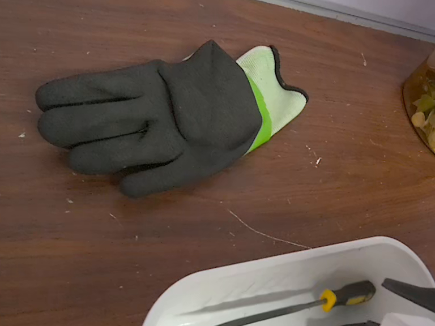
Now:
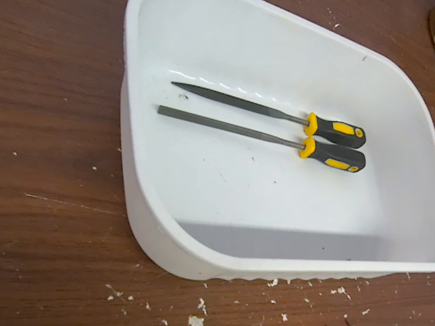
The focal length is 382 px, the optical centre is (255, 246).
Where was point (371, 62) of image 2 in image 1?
[366, 248]
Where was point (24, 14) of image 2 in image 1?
out of view
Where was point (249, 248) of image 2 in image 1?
out of view
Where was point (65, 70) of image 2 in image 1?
out of view
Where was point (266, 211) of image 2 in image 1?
out of view
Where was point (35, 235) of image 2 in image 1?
out of view
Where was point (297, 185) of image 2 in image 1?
out of view
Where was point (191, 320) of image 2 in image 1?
out of view
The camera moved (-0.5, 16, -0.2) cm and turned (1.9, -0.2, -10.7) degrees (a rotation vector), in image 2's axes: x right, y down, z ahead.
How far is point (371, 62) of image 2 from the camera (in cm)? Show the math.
Same point in image 1: (366, 248)
Lens distortion: small, but non-square pixels can throw off triangulation
Depth ≈ 29.5 cm
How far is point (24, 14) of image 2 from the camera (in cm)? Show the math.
Same point in image 1: out of view, so can't triangulate
Depth ≈ 22.7 cm
